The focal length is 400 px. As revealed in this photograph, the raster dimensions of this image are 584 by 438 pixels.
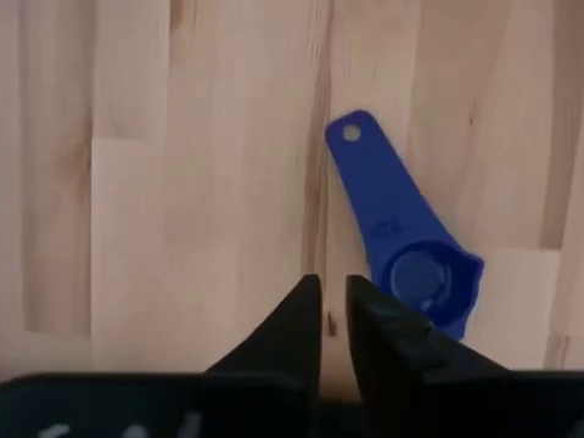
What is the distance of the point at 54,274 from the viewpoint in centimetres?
25.0

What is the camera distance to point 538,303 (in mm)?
224

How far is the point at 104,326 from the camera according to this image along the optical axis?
0.822 ft

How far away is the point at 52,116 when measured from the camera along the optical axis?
237mm

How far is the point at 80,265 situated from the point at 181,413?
0.245 m

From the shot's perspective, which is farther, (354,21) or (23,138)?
(23,138)

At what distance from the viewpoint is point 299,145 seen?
0.226 metres

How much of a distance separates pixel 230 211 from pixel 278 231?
31mm

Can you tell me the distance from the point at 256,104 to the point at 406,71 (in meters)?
0.086

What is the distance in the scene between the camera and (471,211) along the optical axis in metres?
0.222

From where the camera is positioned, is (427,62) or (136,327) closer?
(427,62)

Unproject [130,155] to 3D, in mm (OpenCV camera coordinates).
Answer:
(-96, -38, 236)

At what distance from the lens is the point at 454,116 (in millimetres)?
217

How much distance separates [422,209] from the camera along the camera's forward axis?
0.206 metres

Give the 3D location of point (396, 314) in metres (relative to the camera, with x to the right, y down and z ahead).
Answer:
(0.021, 0.019, 0.078)

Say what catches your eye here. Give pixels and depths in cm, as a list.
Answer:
- blue measuring cup (413, 243): 20.6 cm

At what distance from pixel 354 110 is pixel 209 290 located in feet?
0.449
